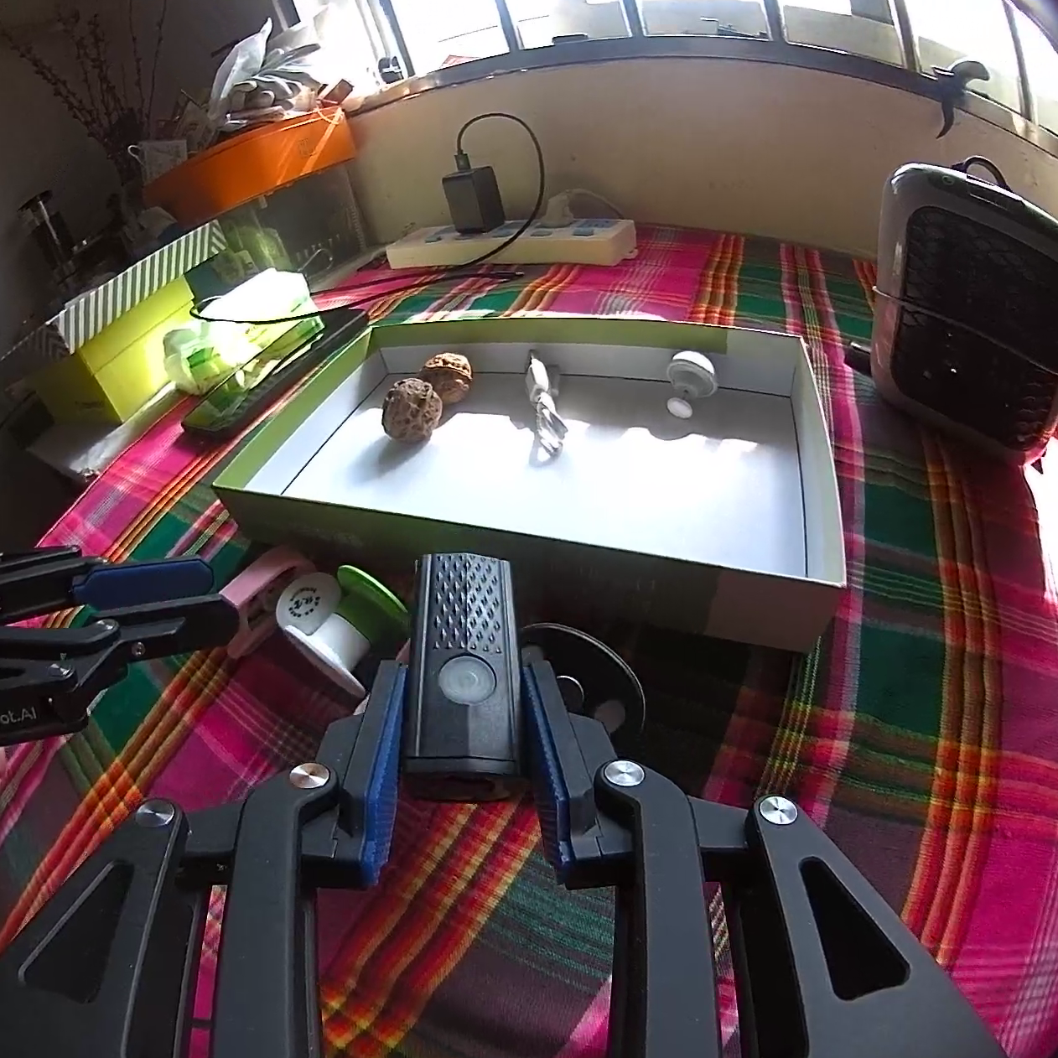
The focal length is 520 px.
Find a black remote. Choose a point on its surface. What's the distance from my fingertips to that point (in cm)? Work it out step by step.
Where the fingertips would meet: at (463, 688), depth ≈ 12.9 cm
Black remote: at (464, 697), depth ≈ 10.5 cm
Forward = object depth - fingertip depth = 10.5 - 12.9 = -2.4 cm
Right of the fingertips ≈ 0.0 cm
Down from the fingertips ≈ -0.5 cm
Total distance = √(forward² + right² + down²) = √((-2.4)² + 0.0² + (-0.5)²) = 2.5 cm
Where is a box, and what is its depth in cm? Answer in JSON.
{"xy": [702, 523], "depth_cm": 18.0}
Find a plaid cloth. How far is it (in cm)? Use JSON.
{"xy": [432, 962], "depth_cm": 10.6}
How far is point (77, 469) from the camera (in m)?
0.395
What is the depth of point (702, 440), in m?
0.208
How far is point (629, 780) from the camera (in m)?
0.075
